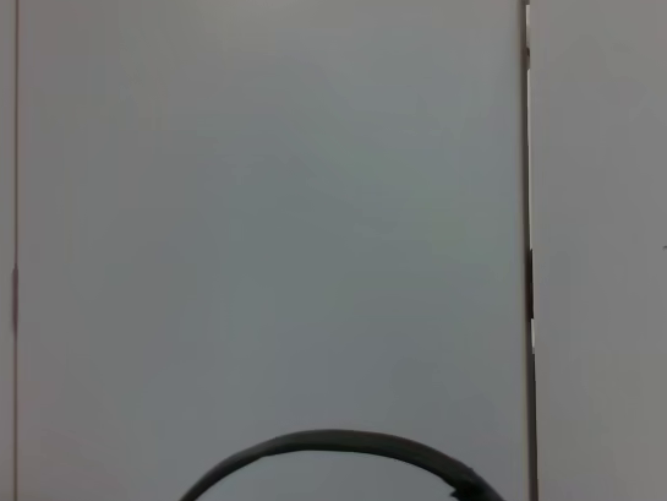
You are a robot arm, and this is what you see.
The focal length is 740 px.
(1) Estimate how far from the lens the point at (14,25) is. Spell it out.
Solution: sixty centimetres
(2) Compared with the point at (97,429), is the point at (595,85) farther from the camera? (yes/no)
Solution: no
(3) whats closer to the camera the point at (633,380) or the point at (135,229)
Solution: the point at (633,380)
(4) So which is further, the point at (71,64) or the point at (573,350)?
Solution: the point at (71,64)
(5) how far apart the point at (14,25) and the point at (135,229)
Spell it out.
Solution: twenty centimetres
